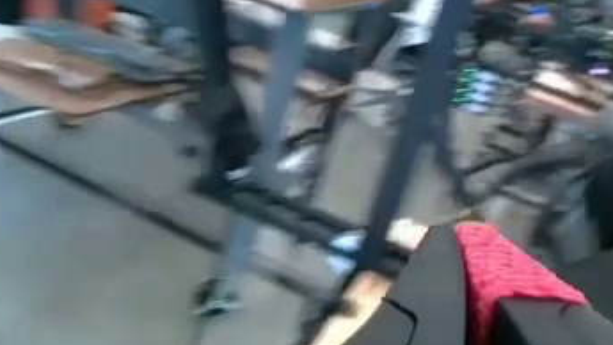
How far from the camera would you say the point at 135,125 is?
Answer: It's about 2.79 meters away.
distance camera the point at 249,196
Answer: That's 0.86 meters.
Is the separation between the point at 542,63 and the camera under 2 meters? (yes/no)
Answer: no
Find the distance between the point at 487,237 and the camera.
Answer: That's 0.09 meters.
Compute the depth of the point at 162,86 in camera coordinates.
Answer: Estimated at 2.08 meters.
